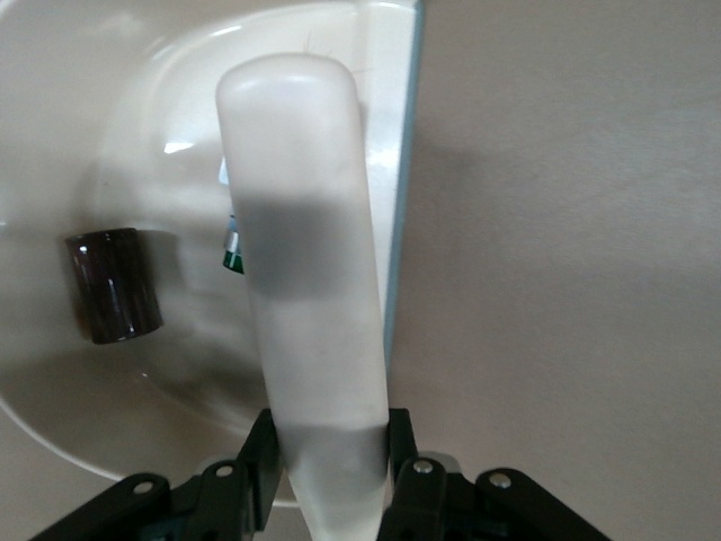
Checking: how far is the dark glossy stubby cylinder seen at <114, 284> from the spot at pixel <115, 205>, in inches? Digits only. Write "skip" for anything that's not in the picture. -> 1.5
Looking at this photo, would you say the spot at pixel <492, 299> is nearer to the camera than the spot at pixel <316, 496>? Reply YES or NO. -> NO.
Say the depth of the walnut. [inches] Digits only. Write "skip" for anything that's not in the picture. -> skip
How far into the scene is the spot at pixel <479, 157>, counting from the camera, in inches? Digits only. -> 7.4
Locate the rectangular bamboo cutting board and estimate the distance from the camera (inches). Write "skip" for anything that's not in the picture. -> skip
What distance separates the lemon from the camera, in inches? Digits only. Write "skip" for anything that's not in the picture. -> skip
